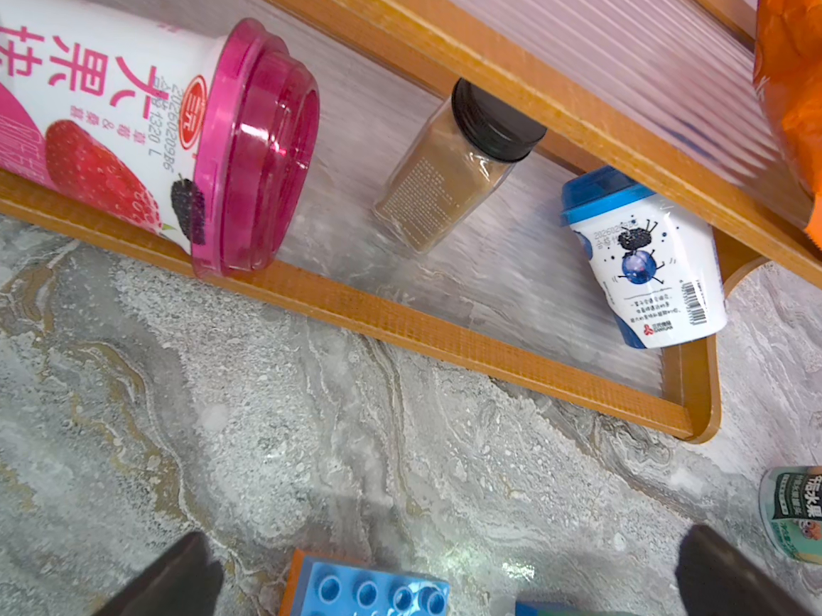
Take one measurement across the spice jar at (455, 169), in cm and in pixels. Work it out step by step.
Actual size ≈ 4.1 cm
Opposite edges: (415, 139), (488, 195)
Size in pixels = √((488 - 415)² + (195 - 139)²) = 92 px
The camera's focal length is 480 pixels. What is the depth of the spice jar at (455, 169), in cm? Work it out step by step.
Depth = focal length · actual size / size in pixels = 480 · 4.1 / 92 = 21.4 cm
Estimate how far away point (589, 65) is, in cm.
18.5
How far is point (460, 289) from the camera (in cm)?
30.9
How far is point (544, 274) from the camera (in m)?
0.346
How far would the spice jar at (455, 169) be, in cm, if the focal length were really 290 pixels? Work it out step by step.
Depth = focal length · actual size / size in pixels = 290 · 4.1 / 92 = 12.9 cm
